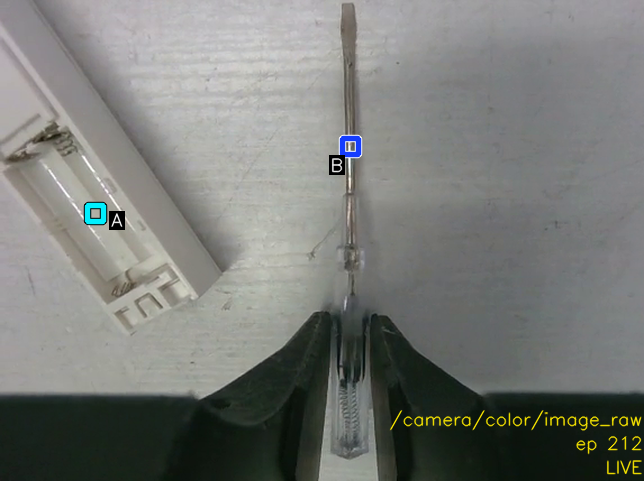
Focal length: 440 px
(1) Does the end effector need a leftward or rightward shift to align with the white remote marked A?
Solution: Left
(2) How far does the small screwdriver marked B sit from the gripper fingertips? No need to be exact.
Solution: 6 centimetres
